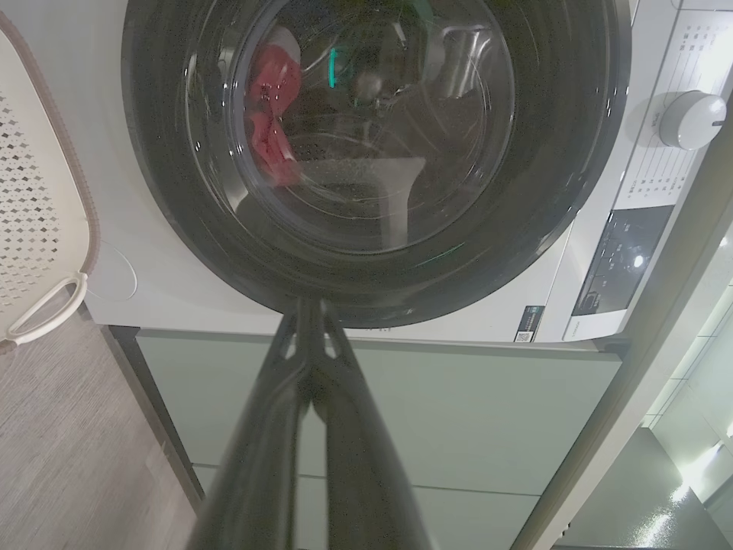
Prompt: camera to the white dial at (688, 119) distance pls
Reply in plain English.
Response: The camera's distance to the white dial at (688, 119) comes out to 0.404 meters.

Prompt: Let me know the depth of the point at (644, 448). Reply in plain English.
Response: From the viewpoint of this photo, the point at (644, 448) is 1.389 meters away.

Prompt: Estimate depth: the point at (534, 438). Reply in plain English.
Response: From where the picture was taken, the point at (534, 438) is about 0.726 meters away.

Prompt: Out of the point at (319, 266) and the point at (564, 215), which one is the farther away? Reply in plain English.
Response: Of the point at (319, 266) and the point at (564, 215), the one sitting further away is the point at (319, 266).

Prompt: Estimate the depth separation of the point at (324, 56) relative to the point at (554, 136). Reply in plain English.
Response: From the camera, the point at (324, 56) is more distant than the point at (554, 136) by 0.070 meters.

Prompt: Find the depth of the point at (195, 467). Reply in plain English.
Response: The point at (195, 467) lies at roughly 0.864 meters from the camera.

